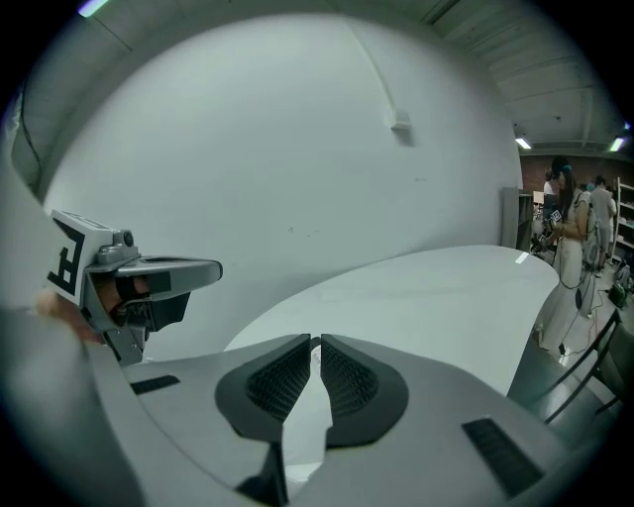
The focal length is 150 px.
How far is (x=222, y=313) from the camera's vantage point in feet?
1.880

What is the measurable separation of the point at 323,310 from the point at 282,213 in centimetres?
34.6

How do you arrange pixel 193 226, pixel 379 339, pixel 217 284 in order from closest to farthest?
pixel 379 339
pixel 193 226
pixel 217 284

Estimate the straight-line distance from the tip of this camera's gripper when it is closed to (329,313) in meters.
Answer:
0.301

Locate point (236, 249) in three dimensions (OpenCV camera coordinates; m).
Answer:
(-0.287, -0.040, 0.515)

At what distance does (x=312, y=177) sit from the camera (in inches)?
19.01

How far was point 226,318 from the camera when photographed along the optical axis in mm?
581

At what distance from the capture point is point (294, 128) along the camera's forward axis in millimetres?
421

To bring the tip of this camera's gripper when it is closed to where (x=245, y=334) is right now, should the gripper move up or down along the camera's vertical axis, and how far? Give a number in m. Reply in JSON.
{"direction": "down", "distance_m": 0.153}

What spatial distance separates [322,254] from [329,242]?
0.055m

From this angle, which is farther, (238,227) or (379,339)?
(238,227)

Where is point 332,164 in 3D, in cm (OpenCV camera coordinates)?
(6.3, -33.5, 47.7)

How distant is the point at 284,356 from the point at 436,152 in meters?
0.913

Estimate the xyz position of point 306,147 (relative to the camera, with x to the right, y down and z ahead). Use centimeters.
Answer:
(-2.7, -39.0, 44.7)

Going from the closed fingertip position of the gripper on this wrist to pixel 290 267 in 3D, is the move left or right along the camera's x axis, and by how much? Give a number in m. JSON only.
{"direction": "left", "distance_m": 0.083}

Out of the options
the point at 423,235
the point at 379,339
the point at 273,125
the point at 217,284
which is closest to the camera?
the point at 379,339

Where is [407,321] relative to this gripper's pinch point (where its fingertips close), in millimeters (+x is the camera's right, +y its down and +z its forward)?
(216, 85, 186)

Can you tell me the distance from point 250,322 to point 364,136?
88.5 centimetres

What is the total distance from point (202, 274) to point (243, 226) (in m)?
0.410

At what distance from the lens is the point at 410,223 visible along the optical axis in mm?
582

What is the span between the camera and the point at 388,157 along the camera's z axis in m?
0.489

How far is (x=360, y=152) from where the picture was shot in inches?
18.63

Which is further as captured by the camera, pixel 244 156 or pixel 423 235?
pixel 423 235

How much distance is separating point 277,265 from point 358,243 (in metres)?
0.321

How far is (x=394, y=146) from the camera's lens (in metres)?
0.476

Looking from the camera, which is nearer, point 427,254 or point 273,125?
point 273,125

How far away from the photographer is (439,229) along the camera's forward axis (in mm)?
611
